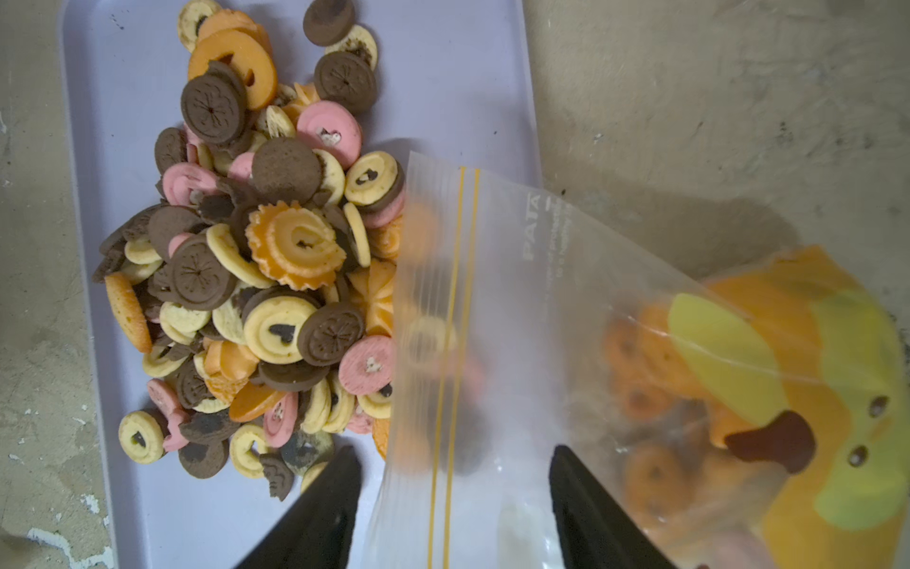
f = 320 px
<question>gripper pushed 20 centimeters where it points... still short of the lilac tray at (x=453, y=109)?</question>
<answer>no</answer>
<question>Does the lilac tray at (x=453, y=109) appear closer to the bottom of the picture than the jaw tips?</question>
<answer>no</answer>
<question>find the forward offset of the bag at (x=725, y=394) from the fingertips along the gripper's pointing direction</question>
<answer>27 millimeters</answer>
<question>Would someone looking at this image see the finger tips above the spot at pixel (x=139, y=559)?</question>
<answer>yes</answer>
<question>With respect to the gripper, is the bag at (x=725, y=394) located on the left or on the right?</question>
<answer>right</answer>
